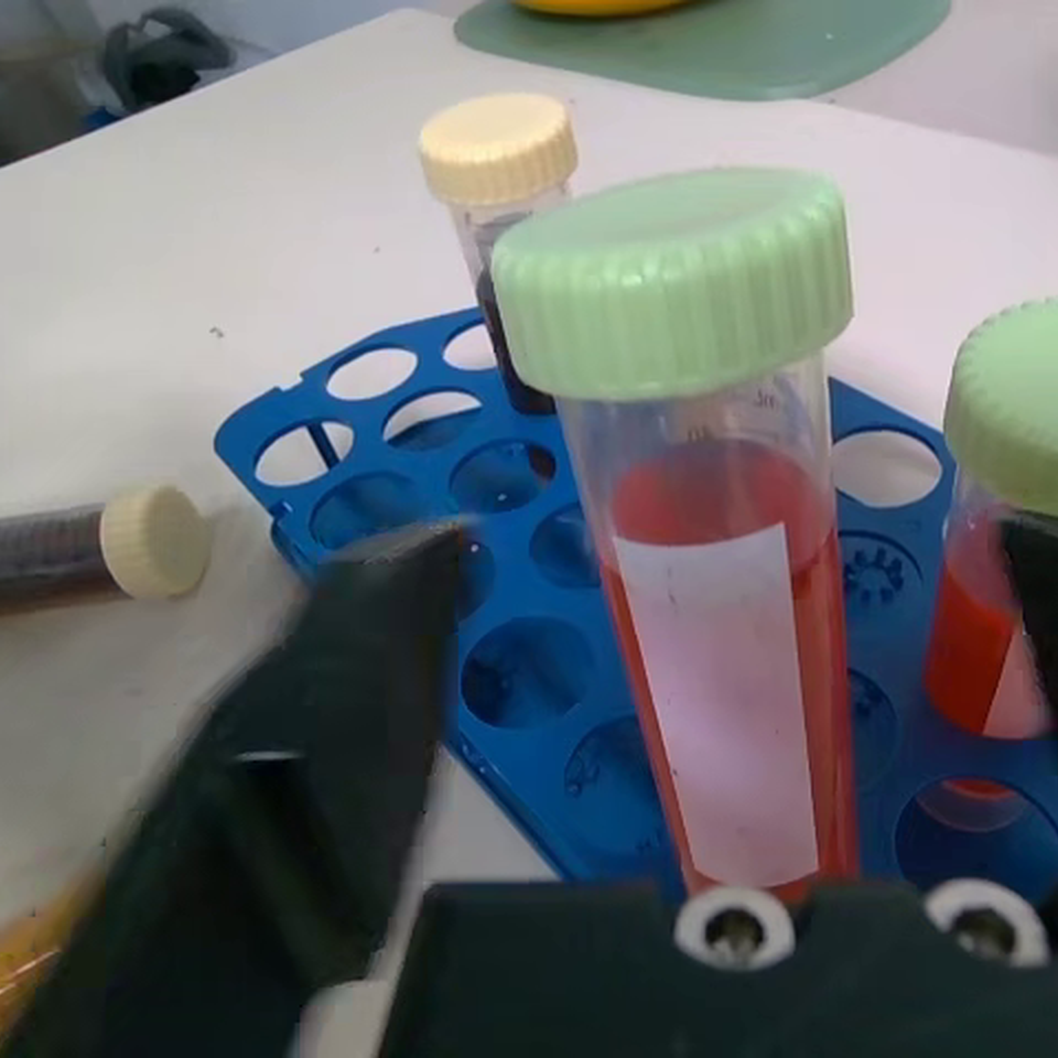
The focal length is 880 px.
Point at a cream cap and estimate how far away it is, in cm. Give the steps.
Location: (164, 543)
Endpoints: (145, 489), (166, 597)
Span in the image = sqrt((166 - 145)^2 + (597 - 489)^2) = 110 px
Actual span: about 3.1 cm
Distance from the camera = focal length * actual span / span in the image = 880 * 3.1 / 110 = 24.8 cm
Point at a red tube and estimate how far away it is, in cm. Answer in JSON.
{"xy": [977, 646], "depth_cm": 14.1}
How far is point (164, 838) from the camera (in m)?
0.06
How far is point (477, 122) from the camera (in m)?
0.19
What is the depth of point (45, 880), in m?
0.21
